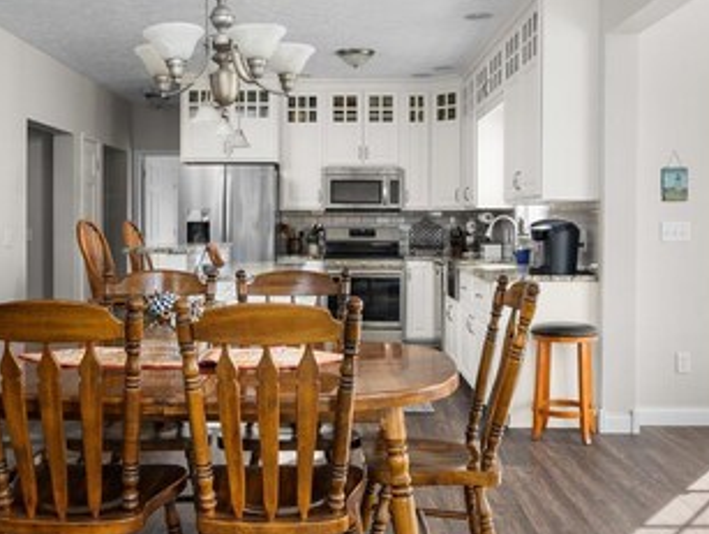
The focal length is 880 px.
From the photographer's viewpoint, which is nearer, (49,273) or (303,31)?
(303,31)

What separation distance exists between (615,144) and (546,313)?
41.1 inches

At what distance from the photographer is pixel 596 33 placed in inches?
200

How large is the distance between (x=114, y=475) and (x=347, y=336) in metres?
0.97

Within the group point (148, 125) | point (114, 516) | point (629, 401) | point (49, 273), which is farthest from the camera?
point (148, 125)

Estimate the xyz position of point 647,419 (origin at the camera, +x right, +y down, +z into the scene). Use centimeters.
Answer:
(172, 89, 530)

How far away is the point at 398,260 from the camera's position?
27.0 feet

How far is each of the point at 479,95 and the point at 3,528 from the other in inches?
223

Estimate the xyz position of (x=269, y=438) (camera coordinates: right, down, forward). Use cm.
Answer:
(-21, 42, 223)

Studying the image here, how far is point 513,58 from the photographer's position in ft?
19.3

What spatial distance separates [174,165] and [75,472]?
758 centimetres

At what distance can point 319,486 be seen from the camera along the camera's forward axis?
8.20 feet

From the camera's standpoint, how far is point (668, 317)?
5.27m

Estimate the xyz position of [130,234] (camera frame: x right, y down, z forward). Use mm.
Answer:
(-1684, -247, 6584)

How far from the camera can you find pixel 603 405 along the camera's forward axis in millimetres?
5148

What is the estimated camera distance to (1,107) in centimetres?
613

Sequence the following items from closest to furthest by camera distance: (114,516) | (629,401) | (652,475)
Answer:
(114,516), (652,475), (629,401)

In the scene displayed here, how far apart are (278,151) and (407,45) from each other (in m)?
1.78

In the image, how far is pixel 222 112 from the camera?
378 centimetres

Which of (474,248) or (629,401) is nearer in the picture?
(629,401)

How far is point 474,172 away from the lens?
7.44 metres

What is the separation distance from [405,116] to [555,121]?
318 cm
